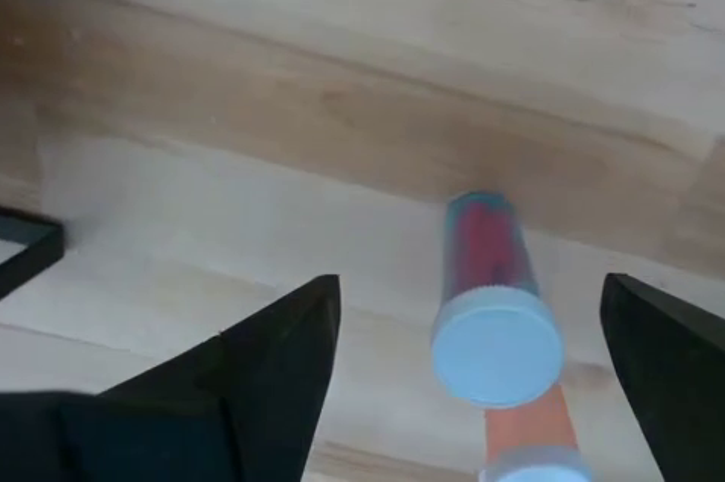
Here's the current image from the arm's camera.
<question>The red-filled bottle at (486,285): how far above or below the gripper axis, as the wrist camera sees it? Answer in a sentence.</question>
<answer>That's 0.2 in up, gripper frame.</answer>
